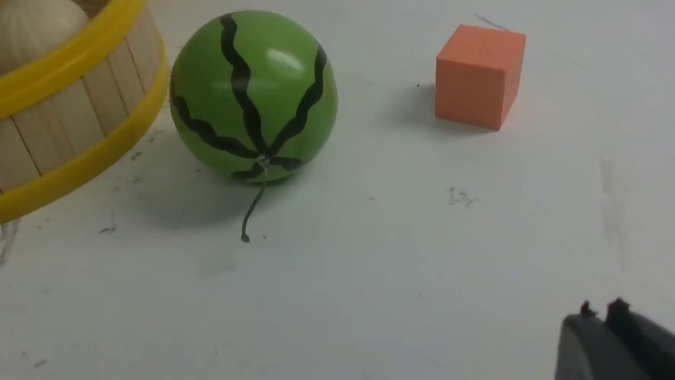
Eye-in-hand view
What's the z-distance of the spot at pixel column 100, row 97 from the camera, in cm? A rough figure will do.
About 33 centimeters.
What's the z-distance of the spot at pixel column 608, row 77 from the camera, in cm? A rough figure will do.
About 37 centimeters.
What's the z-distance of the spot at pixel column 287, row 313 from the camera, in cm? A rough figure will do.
About 28 centimeters.
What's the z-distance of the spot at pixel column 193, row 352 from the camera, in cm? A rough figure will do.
About 27 centimeters.
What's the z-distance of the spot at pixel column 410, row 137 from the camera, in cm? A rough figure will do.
About 35 centimeters.
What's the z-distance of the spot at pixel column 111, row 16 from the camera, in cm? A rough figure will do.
About 33 centimeters.
